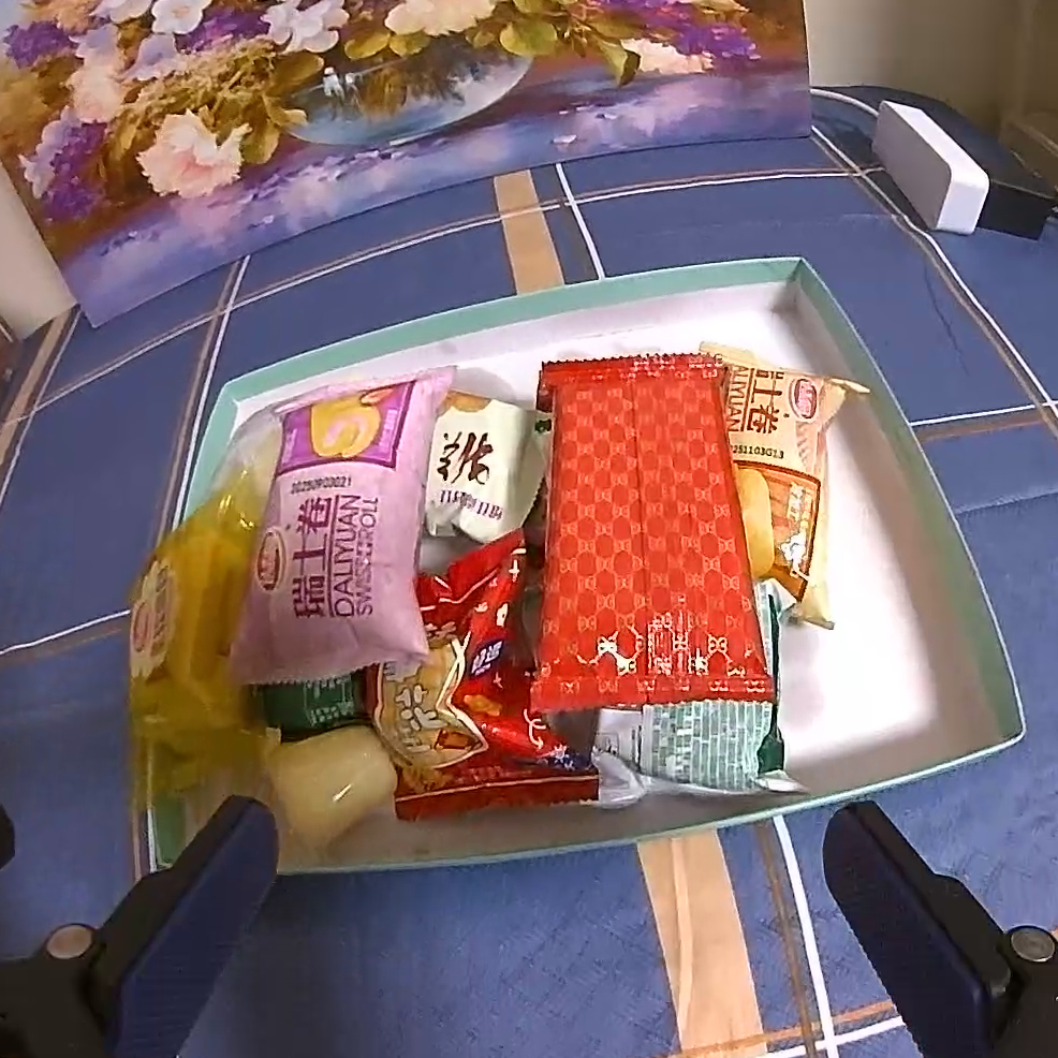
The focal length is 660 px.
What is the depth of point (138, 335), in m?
0.395
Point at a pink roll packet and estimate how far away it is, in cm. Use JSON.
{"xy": [333, 604], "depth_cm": 16.6}
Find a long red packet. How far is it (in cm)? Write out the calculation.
Position in the image: (649, 590)
Edge pixels: (547, 537), (741, 524)
Size in pixels = sqrt((741 - 547)^2 + (537 - 524)^2) = 194 px
Real size ≈ 5.3 cm
Depth = focal length * real size / size in pixels = 660 * 5.3 / 194 = 18.0 cm
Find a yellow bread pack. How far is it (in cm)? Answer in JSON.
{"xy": [780, 411], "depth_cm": 20.4}
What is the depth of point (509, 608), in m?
0.183
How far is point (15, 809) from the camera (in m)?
0.242
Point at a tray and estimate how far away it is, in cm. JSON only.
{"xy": [906, 692], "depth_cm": 19.9}
